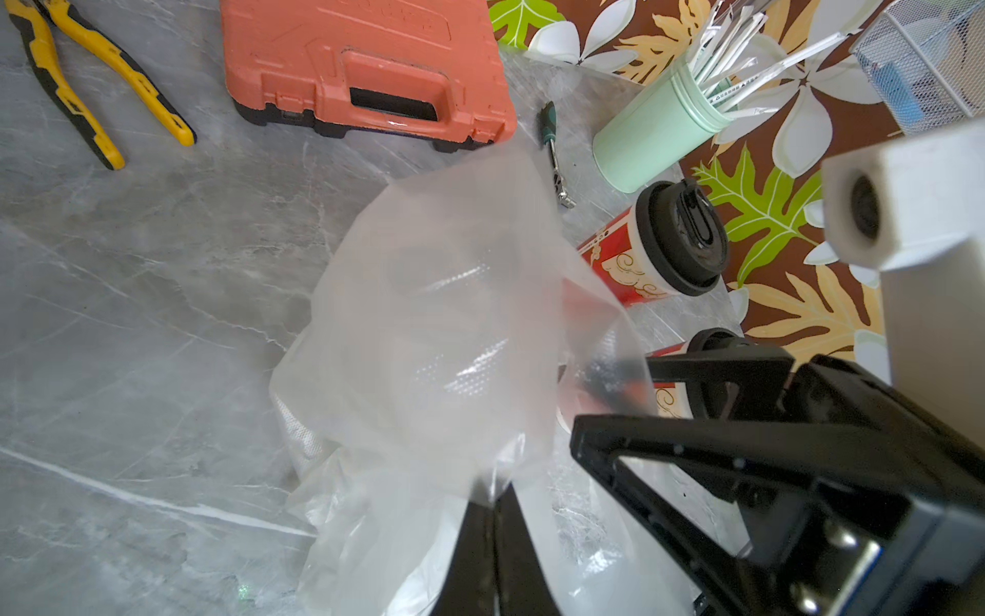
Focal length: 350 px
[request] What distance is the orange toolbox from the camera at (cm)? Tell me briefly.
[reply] 29.0 centimetres.
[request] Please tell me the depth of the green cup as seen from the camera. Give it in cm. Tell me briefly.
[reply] Around 43.7 centimetres.
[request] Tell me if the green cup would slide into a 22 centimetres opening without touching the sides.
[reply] yep
